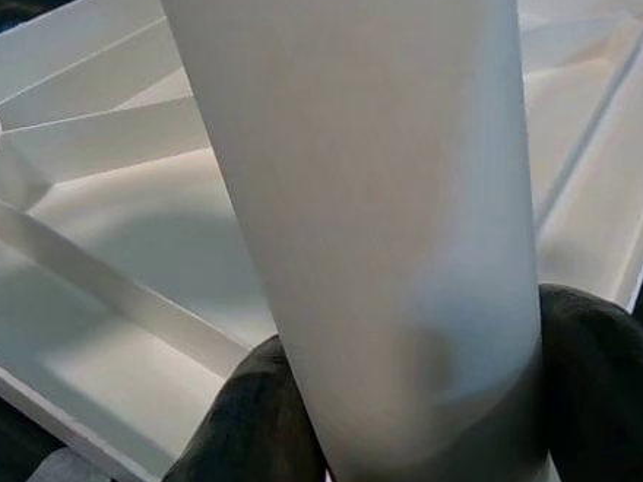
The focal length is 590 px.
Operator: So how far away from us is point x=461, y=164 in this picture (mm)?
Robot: 60 mm
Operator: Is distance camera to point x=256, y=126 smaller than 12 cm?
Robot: Yes
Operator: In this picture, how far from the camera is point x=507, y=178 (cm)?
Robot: 6.3 cm
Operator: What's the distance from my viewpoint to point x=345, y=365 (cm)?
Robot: 6.7 cm
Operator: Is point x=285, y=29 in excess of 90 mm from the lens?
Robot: No
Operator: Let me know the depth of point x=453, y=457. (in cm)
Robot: 7.0 cm
